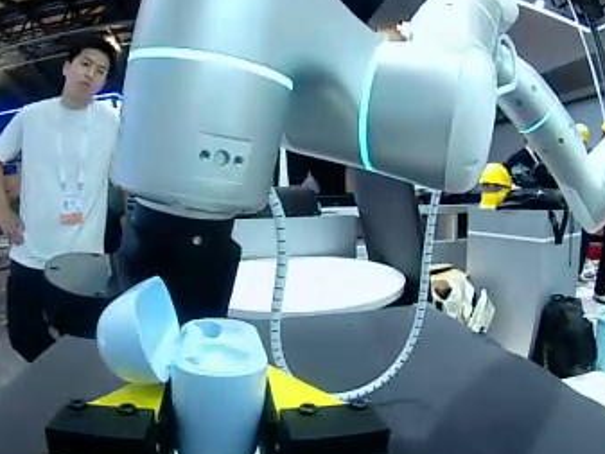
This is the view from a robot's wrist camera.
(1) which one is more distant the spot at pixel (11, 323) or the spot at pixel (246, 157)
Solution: The spot at pixel (11, 323).
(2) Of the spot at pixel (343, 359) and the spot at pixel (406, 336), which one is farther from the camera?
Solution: The spot at pixel (406, 336).
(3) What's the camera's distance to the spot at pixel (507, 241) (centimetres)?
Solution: 191.5 cm.
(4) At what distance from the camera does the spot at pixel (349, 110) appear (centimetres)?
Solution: 19.8 cm.
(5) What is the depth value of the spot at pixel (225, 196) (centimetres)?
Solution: 18.4 cm.
